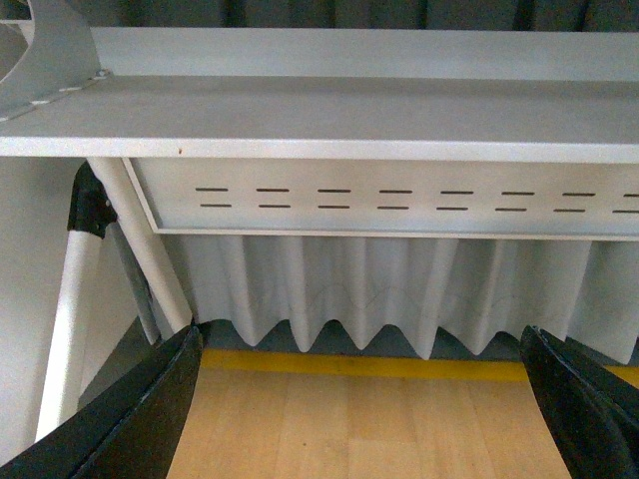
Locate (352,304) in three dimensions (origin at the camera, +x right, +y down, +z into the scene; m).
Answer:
(0.063, 0.112, 0.749)

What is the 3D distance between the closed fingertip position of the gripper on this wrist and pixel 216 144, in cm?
32.6

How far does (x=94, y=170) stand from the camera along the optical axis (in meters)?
0.48

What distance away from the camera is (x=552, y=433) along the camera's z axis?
0.09m

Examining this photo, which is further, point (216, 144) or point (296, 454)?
point (296, 454)

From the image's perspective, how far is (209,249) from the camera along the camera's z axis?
0.72 meters

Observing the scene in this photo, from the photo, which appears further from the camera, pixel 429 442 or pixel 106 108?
pixel 429 442

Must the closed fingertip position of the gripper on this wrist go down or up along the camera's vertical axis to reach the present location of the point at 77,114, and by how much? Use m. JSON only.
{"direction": "up", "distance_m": 0.163}

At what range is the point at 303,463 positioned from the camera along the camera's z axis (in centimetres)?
64.0

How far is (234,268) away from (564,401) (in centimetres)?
64.7

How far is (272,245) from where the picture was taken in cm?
72.3

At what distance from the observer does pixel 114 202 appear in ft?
1.69

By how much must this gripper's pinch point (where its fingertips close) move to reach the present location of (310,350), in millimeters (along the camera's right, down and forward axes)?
(-28, 195, 717)

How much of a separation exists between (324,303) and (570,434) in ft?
2.33

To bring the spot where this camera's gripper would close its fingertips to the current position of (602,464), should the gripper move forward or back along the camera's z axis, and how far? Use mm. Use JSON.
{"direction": "back", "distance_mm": 28}

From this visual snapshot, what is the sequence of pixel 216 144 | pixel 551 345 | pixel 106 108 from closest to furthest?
pixel 551 345, pixel 216 144, pixel 106 108

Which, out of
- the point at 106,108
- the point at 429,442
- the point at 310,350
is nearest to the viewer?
the point at 106,108

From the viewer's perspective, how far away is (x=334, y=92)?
0.51m

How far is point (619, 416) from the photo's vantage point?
2.73 inches

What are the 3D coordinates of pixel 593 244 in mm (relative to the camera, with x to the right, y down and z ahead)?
(467, -1, 671)

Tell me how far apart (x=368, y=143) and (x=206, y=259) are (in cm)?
44.8

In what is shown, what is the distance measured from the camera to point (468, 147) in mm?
393

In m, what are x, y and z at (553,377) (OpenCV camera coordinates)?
(0.051, 0.029, 0.086)

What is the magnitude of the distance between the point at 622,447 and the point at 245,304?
705 mm

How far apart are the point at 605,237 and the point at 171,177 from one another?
0.67 meters

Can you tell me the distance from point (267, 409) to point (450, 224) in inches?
17.91

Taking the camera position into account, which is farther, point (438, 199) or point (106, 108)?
point (438, 199)
